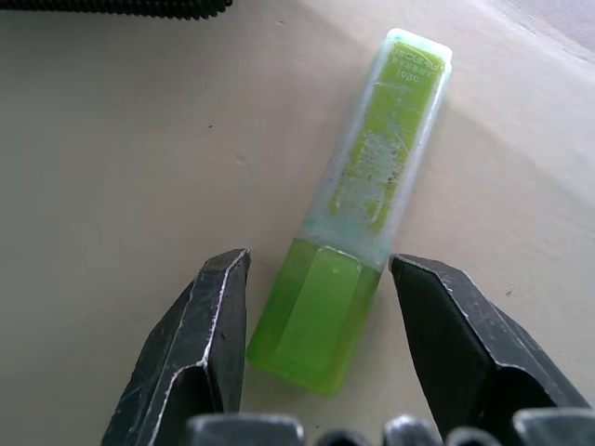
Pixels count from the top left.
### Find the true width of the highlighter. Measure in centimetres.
It's about 2.3 cm across.

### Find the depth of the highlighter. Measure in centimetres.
9.6 cm.

